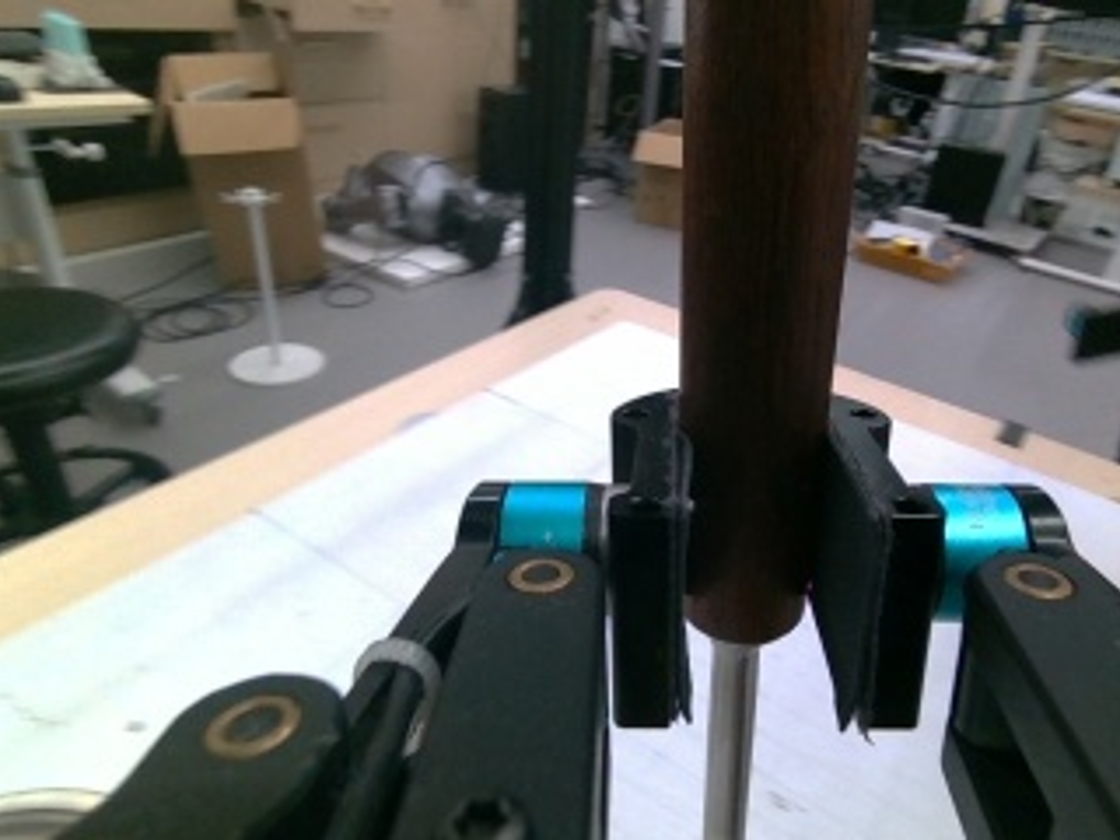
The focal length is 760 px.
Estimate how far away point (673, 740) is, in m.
0.357
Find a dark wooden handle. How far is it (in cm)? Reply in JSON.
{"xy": [775, 50], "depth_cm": 7.4}
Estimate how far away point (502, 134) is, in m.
3.227
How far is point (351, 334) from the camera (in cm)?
205.1
